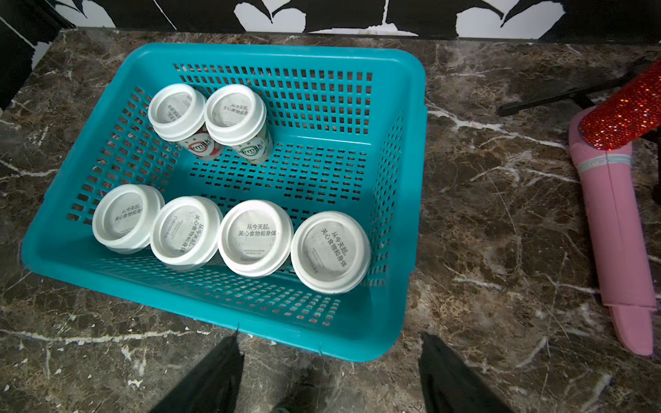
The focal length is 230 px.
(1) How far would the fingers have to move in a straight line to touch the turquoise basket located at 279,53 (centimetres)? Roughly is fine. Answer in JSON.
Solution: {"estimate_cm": 27}
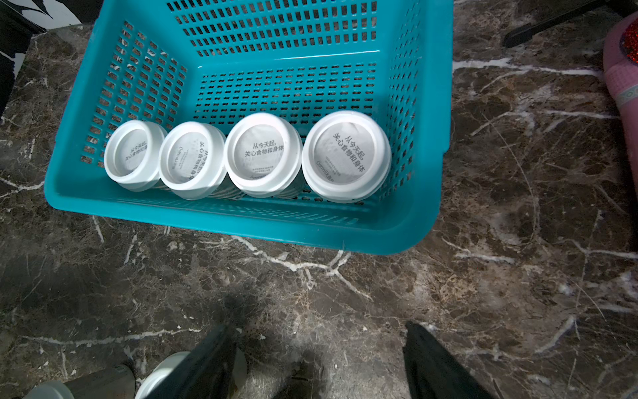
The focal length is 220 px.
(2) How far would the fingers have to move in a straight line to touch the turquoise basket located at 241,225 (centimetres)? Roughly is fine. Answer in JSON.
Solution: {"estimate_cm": 9}
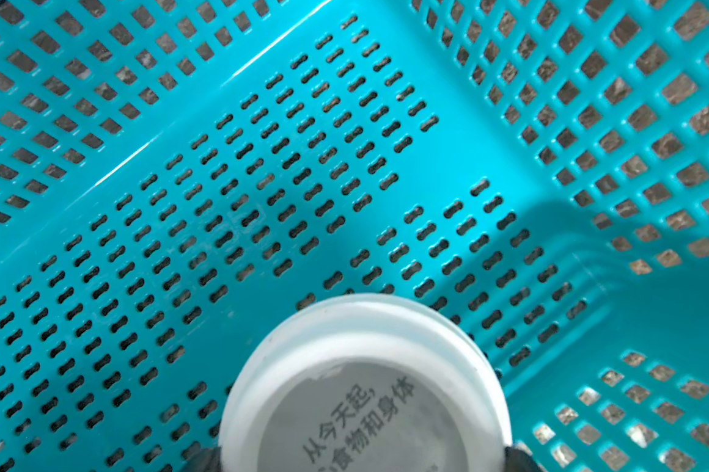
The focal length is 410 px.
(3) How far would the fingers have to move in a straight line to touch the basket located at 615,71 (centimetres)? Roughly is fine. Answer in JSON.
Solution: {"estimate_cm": 12}
